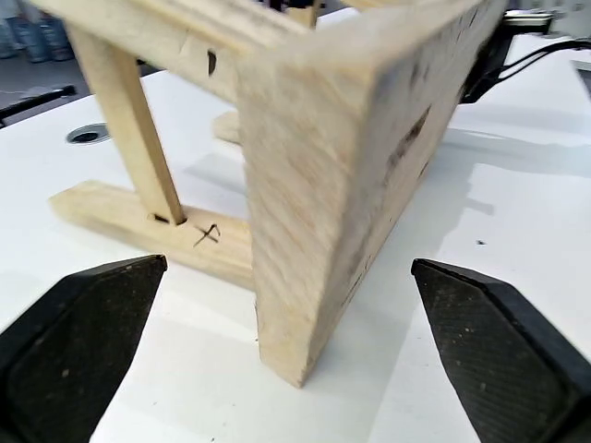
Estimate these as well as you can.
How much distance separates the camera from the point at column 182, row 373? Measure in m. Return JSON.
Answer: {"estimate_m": 0.144}
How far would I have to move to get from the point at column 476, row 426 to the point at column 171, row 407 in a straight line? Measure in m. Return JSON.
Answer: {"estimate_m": 0.126}
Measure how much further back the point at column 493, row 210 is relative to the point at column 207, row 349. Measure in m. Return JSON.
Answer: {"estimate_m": 0.093}
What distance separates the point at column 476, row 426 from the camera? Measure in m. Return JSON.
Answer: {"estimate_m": 0.066}
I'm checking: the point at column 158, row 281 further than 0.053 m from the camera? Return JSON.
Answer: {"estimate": true}
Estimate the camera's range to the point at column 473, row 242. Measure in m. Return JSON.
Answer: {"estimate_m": 0.218}
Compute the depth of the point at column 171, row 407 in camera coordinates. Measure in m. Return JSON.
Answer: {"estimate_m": 0.133}
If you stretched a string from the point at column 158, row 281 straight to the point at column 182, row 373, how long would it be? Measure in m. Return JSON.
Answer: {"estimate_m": 0.074}
